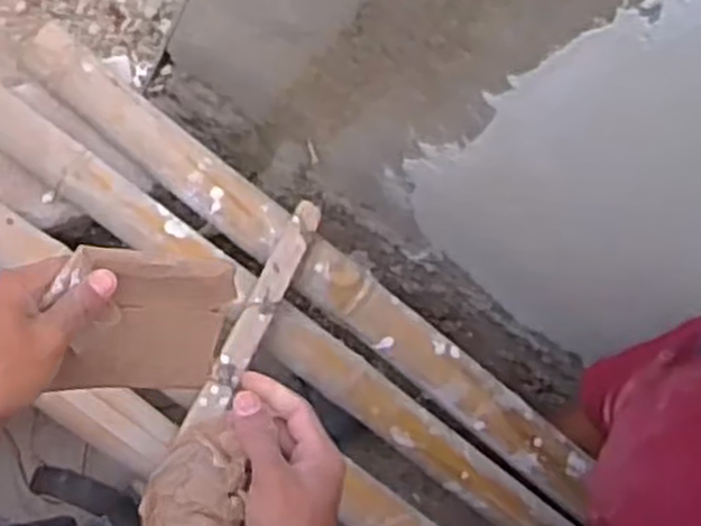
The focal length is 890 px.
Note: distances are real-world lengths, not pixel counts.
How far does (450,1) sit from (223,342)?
46.8cm

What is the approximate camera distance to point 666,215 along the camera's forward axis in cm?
115.9

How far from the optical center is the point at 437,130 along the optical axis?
114.0cm

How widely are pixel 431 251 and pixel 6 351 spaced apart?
3.261 feet

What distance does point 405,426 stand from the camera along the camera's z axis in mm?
1214

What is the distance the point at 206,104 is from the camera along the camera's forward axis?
1.374 m

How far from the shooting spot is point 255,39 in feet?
3.793

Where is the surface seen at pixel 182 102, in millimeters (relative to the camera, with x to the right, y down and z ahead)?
(-271, -253, 1401)

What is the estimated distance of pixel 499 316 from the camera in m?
1.451

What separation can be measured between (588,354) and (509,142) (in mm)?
465

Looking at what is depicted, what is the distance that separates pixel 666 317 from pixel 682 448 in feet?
1.581

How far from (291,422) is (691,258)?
28.68 inches

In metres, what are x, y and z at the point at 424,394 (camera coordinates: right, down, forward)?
(0.088, 0.179, 1.258)

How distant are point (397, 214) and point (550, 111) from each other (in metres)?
0.373

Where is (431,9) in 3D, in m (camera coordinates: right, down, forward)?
(0.069, -0.252, 0.956)

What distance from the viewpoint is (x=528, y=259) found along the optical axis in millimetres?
1329

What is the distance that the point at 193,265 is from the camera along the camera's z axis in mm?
550

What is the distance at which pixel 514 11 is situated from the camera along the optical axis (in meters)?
0.907
